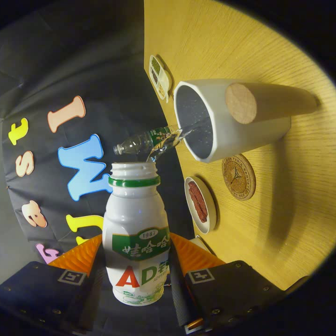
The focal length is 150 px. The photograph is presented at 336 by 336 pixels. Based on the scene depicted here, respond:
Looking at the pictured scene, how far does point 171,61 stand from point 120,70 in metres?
0.56

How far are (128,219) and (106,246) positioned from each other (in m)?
0.03

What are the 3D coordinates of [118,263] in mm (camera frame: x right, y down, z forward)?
(-33, 82, 89)

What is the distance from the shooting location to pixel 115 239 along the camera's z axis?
9.0 centimetres

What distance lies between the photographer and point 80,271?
0.06 m

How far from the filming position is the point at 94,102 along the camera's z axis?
0.74m

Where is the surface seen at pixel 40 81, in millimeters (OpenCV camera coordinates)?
(-722, -635, 527)

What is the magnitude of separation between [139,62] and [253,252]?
106.9 centimetres

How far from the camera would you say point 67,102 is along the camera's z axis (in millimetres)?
710

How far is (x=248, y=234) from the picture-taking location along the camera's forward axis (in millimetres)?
236

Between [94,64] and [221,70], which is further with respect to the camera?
[94,64]

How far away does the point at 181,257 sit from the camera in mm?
94

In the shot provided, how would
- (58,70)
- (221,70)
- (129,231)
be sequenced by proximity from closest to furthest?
1. (129,231)
2. (221,70)
3. (58,70)

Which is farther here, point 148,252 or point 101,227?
point 101,227

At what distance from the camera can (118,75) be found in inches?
28.48

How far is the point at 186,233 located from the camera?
80.4 cm

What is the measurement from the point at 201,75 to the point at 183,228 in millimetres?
813
